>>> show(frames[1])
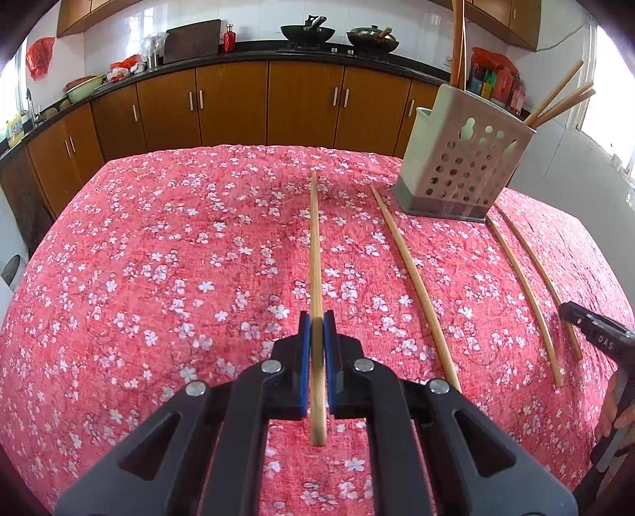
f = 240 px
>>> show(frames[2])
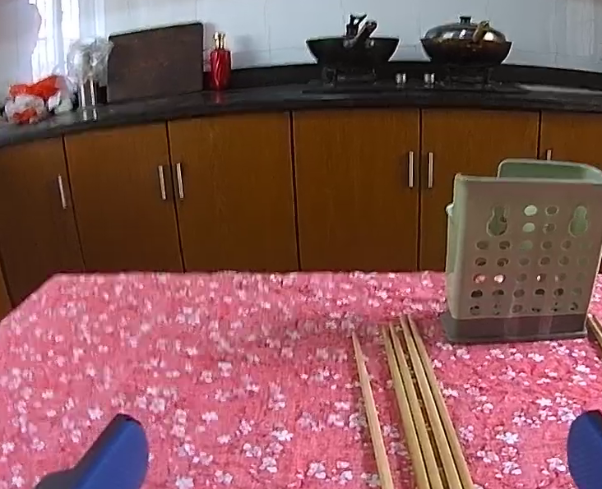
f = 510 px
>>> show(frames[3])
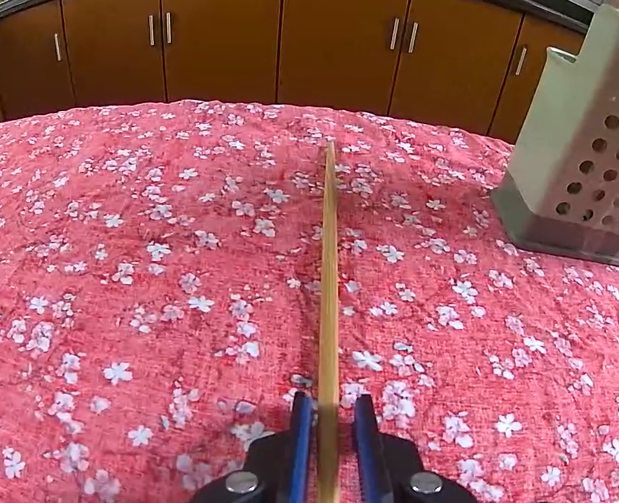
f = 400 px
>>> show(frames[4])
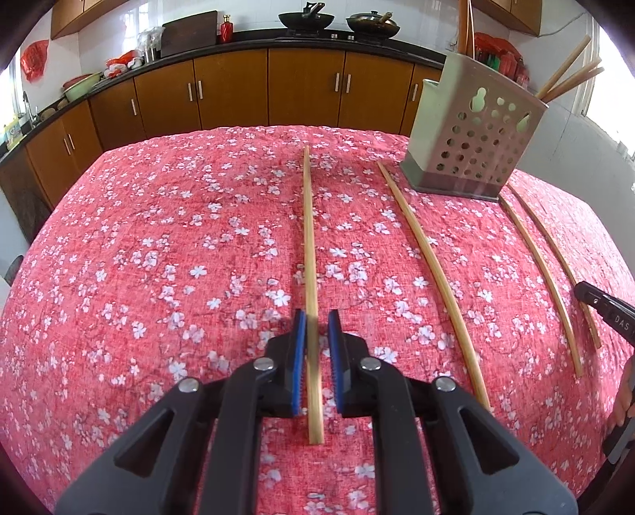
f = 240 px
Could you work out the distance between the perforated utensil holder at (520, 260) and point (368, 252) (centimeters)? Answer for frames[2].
121.3 cm
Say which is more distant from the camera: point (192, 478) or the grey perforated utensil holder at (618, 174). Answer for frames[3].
the grey perforated utensil holder at (618, 174)
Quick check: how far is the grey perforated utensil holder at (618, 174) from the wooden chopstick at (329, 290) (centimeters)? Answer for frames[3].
16.5 cm
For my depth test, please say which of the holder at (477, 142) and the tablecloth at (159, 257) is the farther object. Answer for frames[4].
the holder
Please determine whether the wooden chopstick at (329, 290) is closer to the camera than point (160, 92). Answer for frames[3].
yep
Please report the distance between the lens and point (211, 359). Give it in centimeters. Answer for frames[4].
11.1 cm
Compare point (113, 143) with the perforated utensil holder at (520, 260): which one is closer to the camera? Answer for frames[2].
the perforated utensil holder at (520, 260)
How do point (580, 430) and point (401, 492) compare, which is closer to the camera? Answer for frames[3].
point (401, 492)
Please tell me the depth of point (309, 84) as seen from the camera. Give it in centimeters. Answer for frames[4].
100.4 cm
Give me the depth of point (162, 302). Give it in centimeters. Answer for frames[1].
14.7 cm
